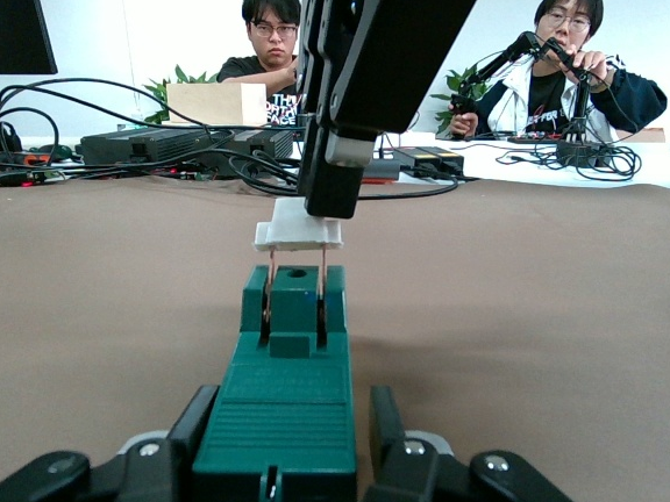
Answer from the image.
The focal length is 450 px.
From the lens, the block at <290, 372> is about 154 millimetres away.
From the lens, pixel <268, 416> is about 133 millimetres away.
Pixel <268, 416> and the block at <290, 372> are 22 millimetres apart.
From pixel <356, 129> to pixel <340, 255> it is 190 millimetres.
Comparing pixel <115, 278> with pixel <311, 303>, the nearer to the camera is pixel <311, 303>.
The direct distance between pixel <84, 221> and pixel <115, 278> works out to 171 millimetres.
